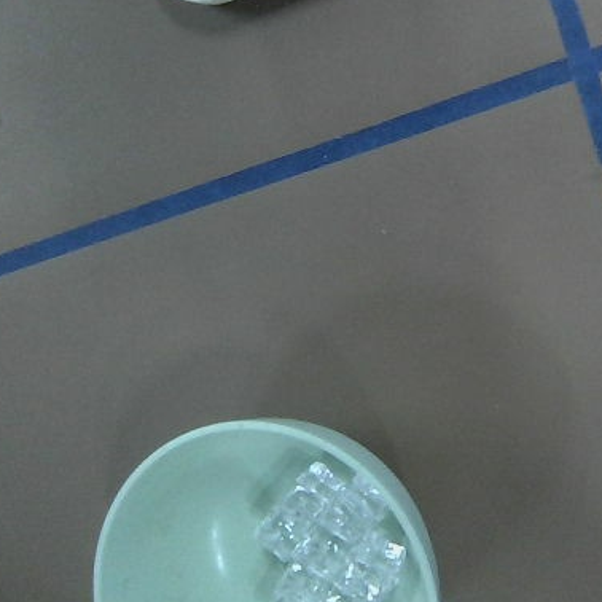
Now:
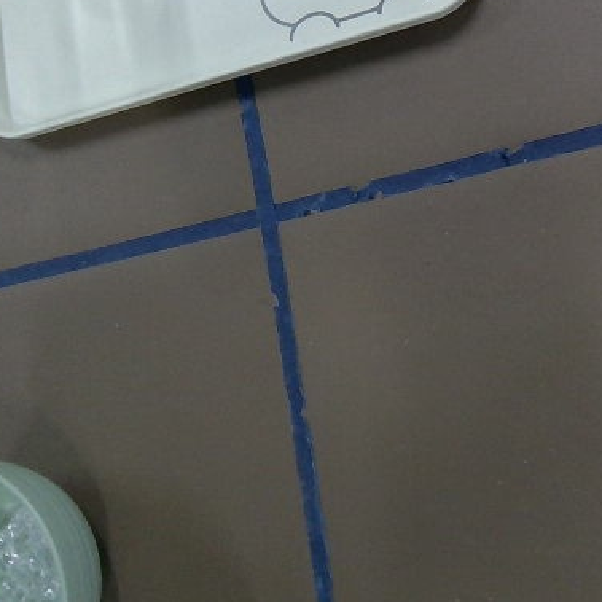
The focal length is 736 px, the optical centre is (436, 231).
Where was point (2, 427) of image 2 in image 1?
[241, 377]
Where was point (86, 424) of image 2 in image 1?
[359, 360]
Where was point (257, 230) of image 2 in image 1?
[570, 85]
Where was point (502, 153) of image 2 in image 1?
out of view
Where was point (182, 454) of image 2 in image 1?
[499, 382]
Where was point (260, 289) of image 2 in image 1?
[584, 161]
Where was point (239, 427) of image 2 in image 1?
[576, 340]
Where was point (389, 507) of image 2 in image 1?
out of view
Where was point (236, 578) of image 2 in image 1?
[596, 527]
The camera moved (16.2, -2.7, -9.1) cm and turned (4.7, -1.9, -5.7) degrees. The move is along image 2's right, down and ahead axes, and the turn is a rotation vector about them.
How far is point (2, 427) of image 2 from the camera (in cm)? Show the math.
Match in image 1: (241, 377)
Lens distortion: small
Without the rotation = (241, 377) rotated by (-4.7, 1.9, 5.7) degrees = (247, 420)
Shift in x = 247 - 2 = 245 px
Pixels from centre = 247 - 436 = -189 px
Depth = (focal length * move right - pixels from centre * move ahead) / shift = (736 * 16.2 - (-189) * (-9.1)) / 245 = (11923.2 - 1719.9) / 245 = 10203.3 / 245 = 41.6 cm
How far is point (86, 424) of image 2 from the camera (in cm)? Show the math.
Match in image 1: (359, 360)
Lens distortion: small
Without the rotation = (359, 360) rotated by (-4.7, 1.9, 5.7) degrees = (367, 415)
Shift in x = 367 - 86 = 281 px
Pixels from centre = 367 - 436 = -69 px
Depth = (focal length * move right - pixels from centre * move ahead) / shift = (736 * 16.2 - (-69) * (-9.1)) / 281 = (11923.2 - 627.9) / 281 = 11295.3 / 281 = 40.2 cm
